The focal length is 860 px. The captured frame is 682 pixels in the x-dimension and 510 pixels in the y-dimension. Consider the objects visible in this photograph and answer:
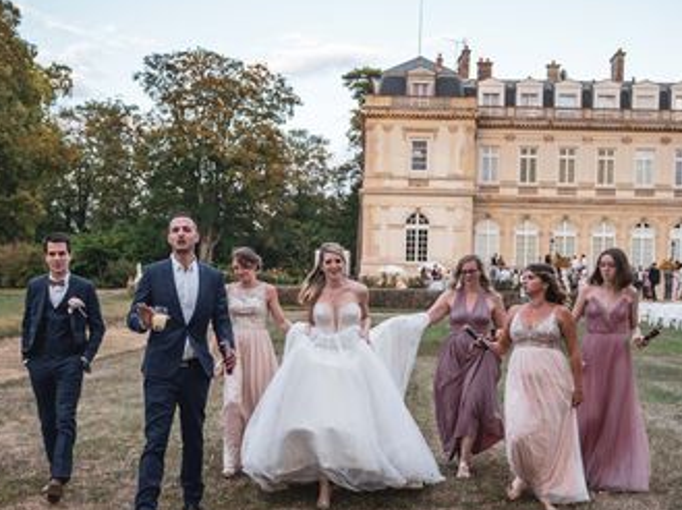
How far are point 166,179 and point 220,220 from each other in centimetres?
389

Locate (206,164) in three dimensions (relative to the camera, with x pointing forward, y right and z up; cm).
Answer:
(5017, -781, 515)

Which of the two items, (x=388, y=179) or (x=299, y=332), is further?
(x=388, y=179)

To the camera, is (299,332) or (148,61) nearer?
(299,332)

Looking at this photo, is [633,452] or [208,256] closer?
[633,452]

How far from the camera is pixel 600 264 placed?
24.2 ft

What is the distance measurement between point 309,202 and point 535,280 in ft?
166

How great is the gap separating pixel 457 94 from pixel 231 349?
44.0 metres

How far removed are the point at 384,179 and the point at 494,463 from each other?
130 ft

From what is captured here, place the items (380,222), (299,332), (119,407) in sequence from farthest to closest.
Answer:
(380,222) > (119,407) > (299,332)

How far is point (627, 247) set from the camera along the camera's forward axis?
48876 mm

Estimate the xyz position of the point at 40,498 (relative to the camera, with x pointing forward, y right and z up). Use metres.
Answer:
(6.25, -2.26, -1.83)

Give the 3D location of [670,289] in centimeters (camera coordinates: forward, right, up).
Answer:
(4231, 1602, -173)

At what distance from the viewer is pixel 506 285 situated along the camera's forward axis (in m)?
37.9

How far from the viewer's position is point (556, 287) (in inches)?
267

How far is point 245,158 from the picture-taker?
157ft

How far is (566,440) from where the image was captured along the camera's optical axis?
21.6 ft

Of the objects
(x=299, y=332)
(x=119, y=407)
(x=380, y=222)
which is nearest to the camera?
(x=299, y=332)

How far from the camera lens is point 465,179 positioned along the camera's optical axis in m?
47.1

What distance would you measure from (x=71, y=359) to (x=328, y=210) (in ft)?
171

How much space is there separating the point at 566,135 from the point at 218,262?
2139cm

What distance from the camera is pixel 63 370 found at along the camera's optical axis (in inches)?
252

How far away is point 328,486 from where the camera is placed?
6325 millimetres
